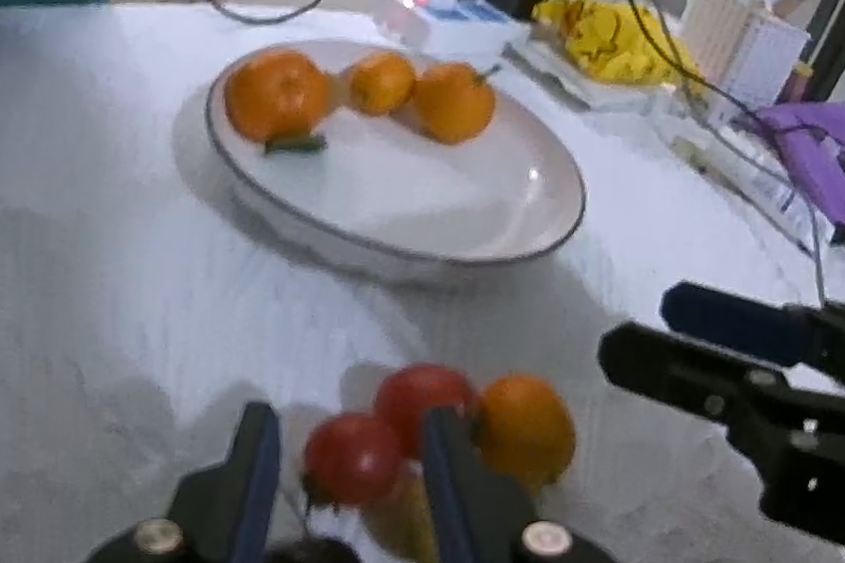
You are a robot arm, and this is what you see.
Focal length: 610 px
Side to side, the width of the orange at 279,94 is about 0.05 m.
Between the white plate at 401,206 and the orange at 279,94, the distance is 0.07 m.
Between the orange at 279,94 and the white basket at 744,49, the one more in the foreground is the orange.
